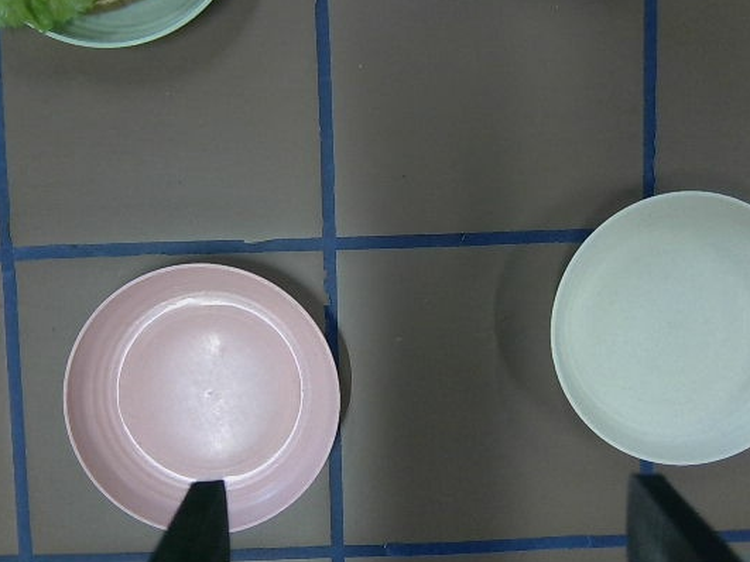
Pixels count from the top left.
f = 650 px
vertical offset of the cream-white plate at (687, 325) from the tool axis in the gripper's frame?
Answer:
Down: 34 millimetres.
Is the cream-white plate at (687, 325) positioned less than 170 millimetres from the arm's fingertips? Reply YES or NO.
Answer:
NO.
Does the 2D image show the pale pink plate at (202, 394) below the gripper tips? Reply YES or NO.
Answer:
NO.
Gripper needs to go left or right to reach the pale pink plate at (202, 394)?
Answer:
Left.
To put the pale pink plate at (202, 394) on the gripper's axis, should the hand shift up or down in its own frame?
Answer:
Down.
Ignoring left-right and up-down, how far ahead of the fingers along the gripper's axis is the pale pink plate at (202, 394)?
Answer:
334 millimetres.
